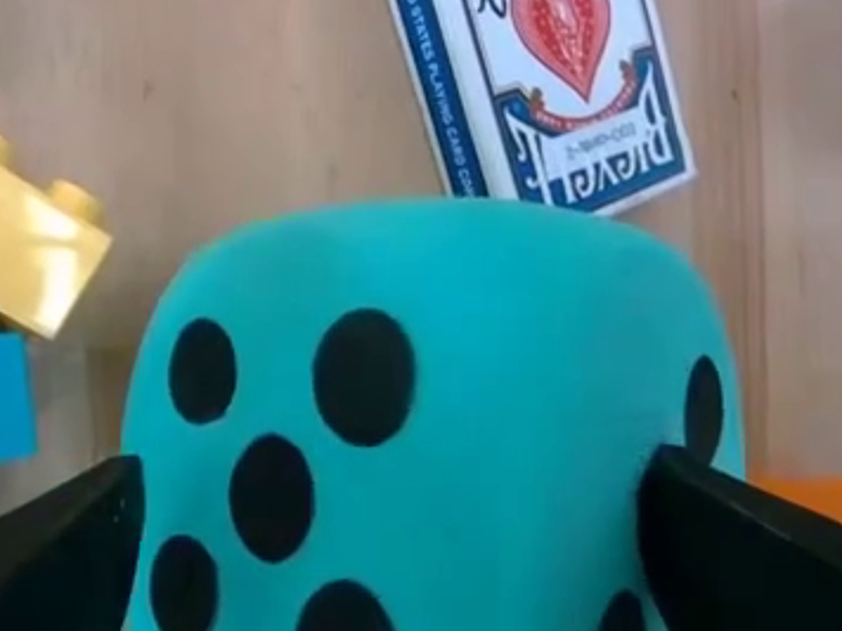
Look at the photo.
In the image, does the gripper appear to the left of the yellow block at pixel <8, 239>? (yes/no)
no
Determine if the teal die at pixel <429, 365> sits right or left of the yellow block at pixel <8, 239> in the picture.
right
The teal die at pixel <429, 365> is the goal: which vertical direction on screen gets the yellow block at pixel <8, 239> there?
down
